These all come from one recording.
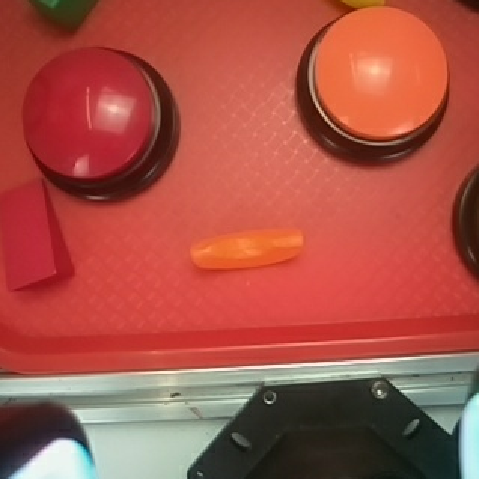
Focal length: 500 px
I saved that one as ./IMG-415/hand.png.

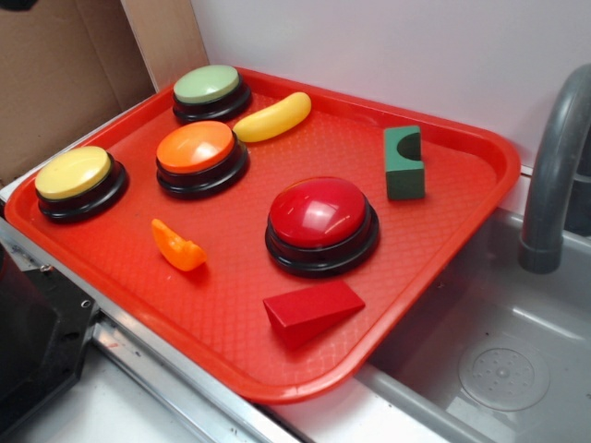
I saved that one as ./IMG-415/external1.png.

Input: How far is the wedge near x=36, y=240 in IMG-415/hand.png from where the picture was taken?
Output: 10.6 inches
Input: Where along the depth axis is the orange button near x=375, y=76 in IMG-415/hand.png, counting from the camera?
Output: 10.0 inches
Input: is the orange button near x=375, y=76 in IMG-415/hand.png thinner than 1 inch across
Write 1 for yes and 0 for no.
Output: 0
